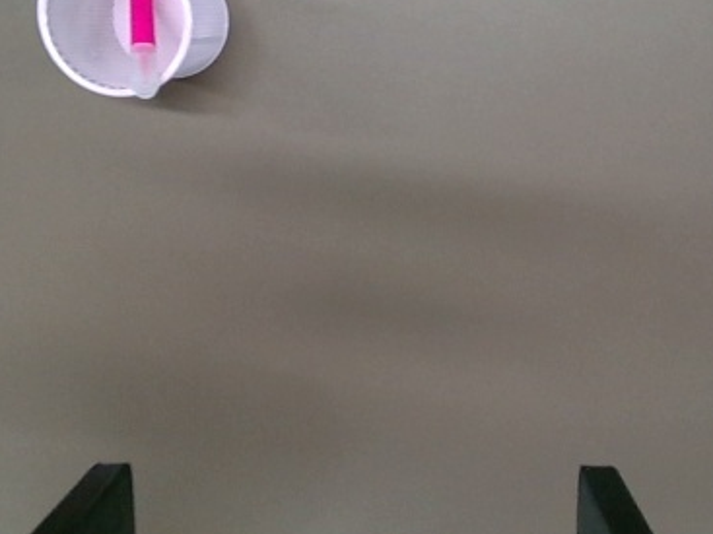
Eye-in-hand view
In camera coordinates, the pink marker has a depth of 0.443 m.
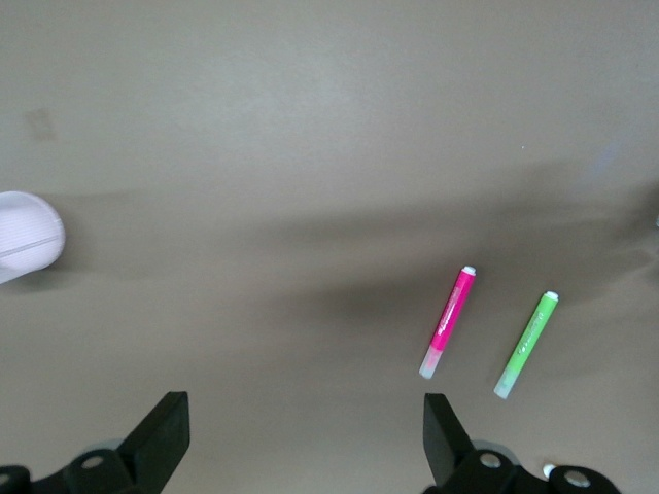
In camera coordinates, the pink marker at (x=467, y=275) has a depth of 0.416 m.
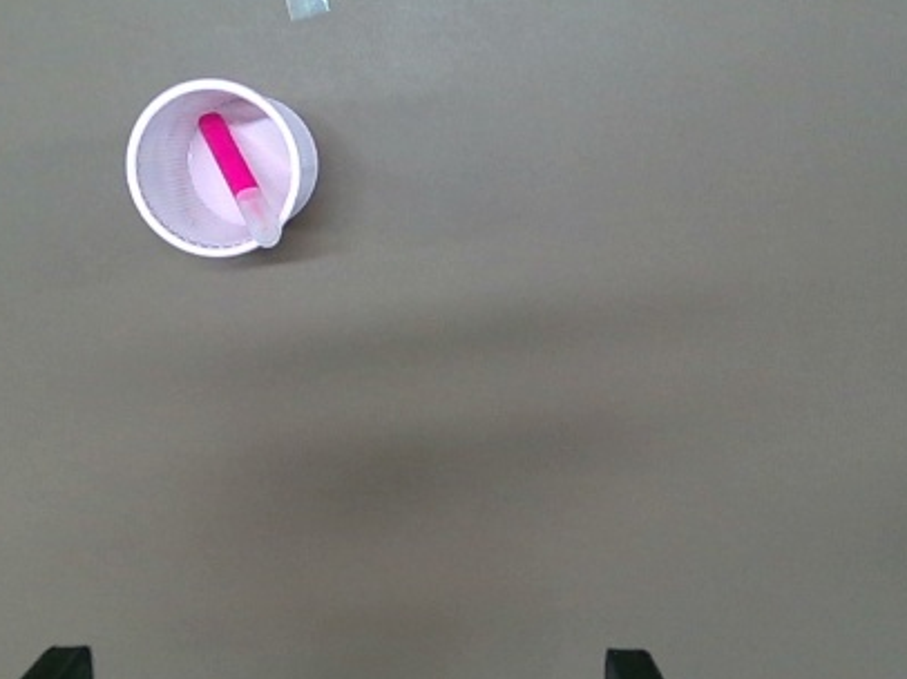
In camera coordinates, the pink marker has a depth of 0.498 m.
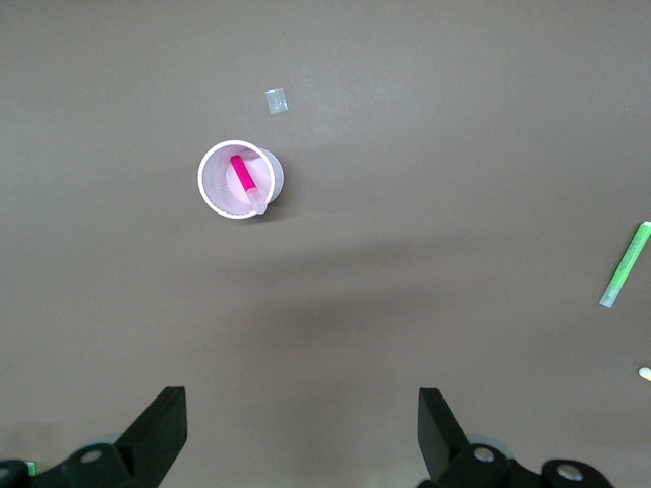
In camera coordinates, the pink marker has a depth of 0.449 m.
